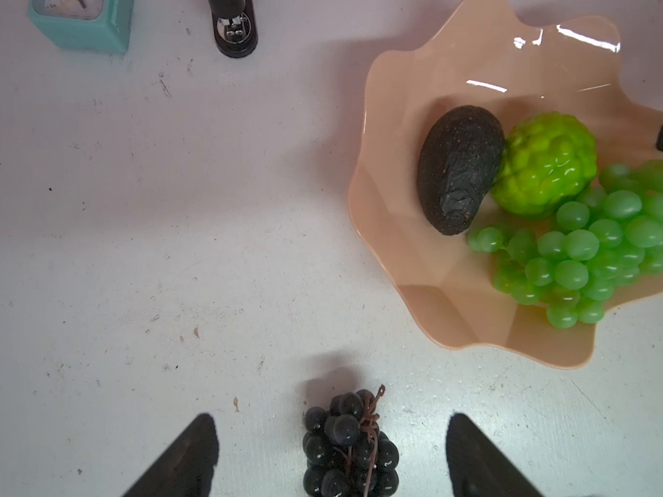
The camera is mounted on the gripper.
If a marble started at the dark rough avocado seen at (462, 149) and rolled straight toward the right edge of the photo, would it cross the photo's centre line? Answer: no
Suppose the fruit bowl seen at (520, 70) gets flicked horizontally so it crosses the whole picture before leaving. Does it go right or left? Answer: left
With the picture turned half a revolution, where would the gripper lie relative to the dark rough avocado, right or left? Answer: right
